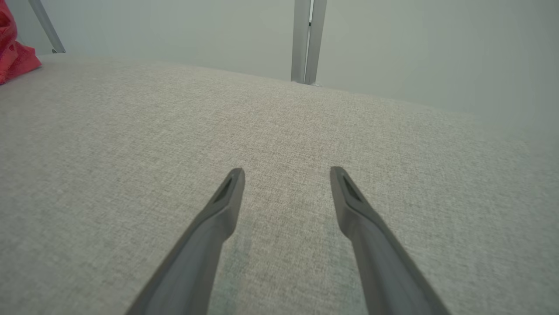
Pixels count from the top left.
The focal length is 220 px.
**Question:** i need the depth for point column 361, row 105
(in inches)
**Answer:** approx. 9.8 inches

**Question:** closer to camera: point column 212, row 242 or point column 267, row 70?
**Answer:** point column 212, row 242

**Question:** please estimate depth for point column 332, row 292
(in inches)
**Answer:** approx. 3.9 inches

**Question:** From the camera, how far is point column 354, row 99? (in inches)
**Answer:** approx. 10.5 inches

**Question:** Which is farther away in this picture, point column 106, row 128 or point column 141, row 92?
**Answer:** point column 141, row 92

